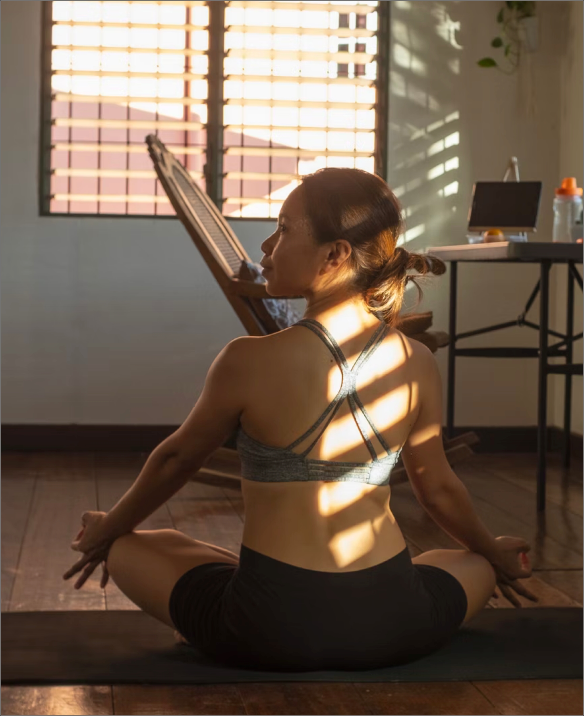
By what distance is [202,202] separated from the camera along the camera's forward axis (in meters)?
3.87

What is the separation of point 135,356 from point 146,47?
1.30m

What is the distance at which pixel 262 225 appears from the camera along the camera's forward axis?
4.66m

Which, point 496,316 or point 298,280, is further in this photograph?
point 496,316

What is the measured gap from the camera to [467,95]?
4641 mm

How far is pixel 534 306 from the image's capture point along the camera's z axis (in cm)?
475

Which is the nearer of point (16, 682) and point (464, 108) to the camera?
point (16, 682)

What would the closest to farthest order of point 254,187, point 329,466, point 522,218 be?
point 329,466 < point 522,218 < point 254,187

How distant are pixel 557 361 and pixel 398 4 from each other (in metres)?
1.70

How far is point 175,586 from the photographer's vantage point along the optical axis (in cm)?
170

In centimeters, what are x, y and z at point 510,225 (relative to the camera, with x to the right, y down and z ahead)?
(81, -49, 398)

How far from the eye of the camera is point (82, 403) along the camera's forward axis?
4500 millimetres

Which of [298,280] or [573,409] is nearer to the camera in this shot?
[298,280]

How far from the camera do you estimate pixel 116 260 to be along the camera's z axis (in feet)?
14.8

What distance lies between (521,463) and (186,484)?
1381mm

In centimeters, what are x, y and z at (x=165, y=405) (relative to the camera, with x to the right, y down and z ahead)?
(-54, 20, 455)

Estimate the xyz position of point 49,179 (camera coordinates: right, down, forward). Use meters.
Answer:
(-1.01, -0.74, 4.48)

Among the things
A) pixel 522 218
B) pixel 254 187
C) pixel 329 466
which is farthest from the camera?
pixel 254 187

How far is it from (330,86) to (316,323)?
3324 mm

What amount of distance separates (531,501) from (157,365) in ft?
5.70

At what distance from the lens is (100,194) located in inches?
180

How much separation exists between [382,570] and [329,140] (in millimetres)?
3360

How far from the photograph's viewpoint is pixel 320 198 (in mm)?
1561
